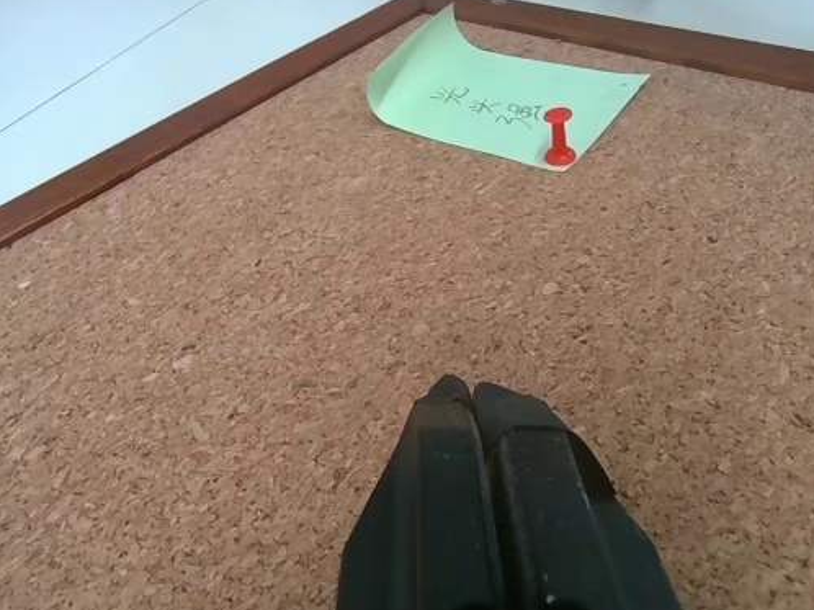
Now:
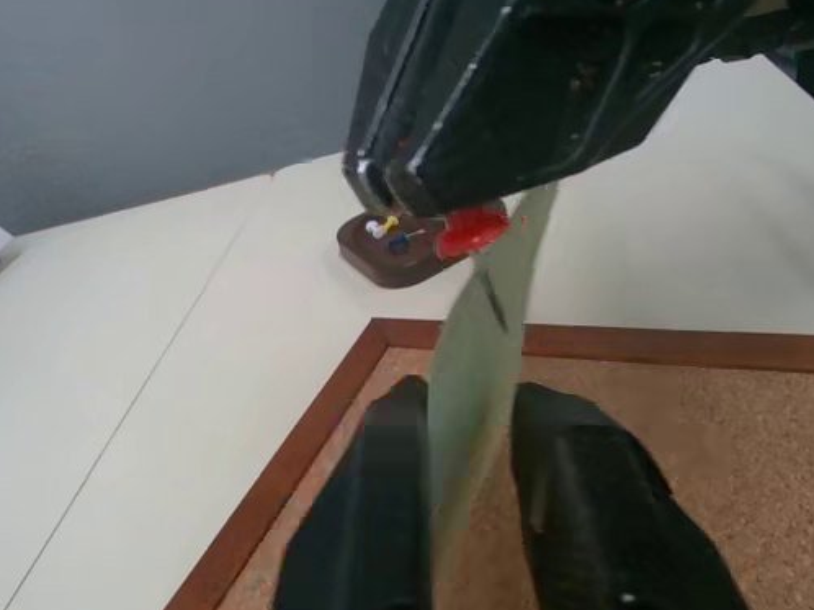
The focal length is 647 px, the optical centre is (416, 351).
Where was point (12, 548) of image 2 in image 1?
out of view
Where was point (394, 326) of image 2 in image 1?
out of view
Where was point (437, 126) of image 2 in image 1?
moved
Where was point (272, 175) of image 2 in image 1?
out of view
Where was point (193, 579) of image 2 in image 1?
[109, 154]
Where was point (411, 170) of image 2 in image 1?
moved
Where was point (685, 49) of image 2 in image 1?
out of view
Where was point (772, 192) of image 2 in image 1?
out of view
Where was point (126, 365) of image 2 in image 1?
[164, 1]
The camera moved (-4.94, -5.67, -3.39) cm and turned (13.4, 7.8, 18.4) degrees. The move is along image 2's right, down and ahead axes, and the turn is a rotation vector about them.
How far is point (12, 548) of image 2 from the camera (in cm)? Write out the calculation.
Same point in image 1: out of view, so can't triangulate
Estimated depth ~ 27.7 cm
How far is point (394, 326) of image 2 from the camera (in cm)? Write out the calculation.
Same point in image 1: out of view, so can't triangulate
Estimated depth ~ 30.1 cm
